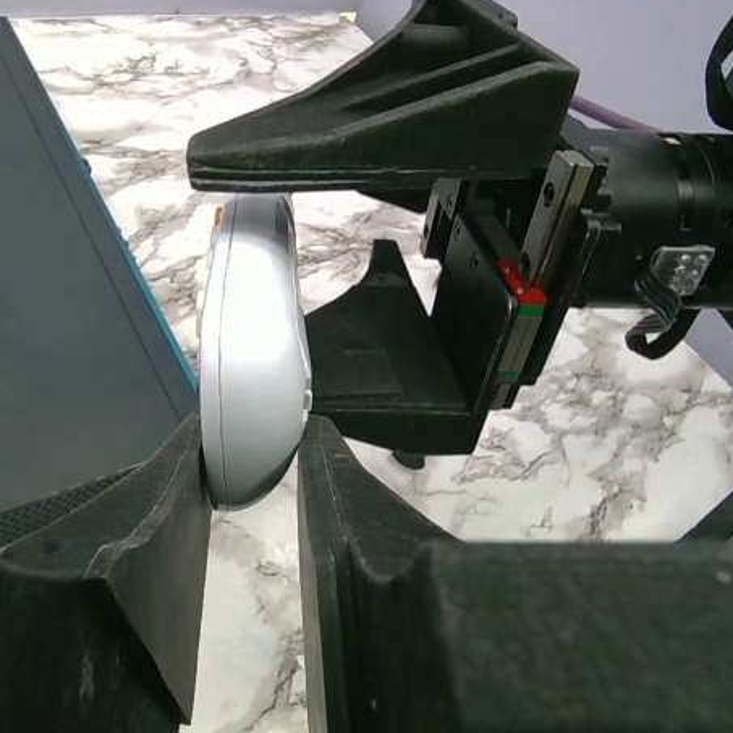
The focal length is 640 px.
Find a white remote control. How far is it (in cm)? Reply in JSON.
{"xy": [254, 356], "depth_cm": 11.3}
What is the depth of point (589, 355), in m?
0.550
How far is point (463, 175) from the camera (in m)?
0.139
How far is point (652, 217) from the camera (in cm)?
17.7
